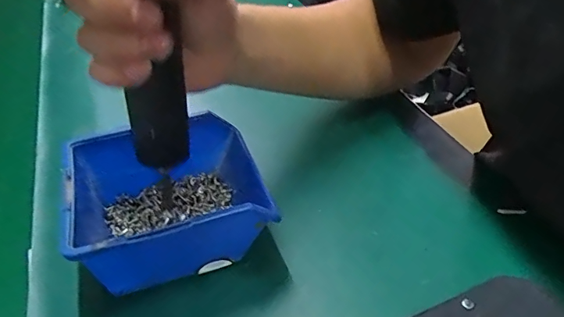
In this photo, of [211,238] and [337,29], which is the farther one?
[337,29]

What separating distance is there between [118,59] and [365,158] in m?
0.247

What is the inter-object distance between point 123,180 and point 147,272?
0.296ft

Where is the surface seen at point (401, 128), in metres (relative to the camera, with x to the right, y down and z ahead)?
(0.112, -0.028, 0.427)

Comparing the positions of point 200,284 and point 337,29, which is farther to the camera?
point 337,29

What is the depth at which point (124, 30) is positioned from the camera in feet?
0.716

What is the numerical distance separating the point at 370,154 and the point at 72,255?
0.870 ft

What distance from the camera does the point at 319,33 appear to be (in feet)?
1.189

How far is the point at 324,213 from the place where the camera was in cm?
37.7

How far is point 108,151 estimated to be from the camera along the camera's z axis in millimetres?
323

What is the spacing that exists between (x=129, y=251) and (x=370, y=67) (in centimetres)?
25.5

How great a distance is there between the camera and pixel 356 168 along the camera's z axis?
1.334 ft

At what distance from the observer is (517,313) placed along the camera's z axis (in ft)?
0.874

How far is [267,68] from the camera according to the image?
1.085ft

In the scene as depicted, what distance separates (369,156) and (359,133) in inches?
0.95

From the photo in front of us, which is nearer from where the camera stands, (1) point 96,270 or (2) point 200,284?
(1) point 96,270

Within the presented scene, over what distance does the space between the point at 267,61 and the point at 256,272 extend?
0.147m

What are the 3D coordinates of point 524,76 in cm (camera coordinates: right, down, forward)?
(12.5, -4.2, 23.5)

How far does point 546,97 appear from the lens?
230 mm

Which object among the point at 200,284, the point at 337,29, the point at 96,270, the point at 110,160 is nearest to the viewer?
the point at 96,270

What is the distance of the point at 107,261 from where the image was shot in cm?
25.3

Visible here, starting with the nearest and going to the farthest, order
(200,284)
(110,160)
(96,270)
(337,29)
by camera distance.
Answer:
(96,270)
(200,284)
(110,160)
(337,29)

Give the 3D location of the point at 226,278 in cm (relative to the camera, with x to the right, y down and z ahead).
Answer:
(-3.7, 7.9, 30.1)
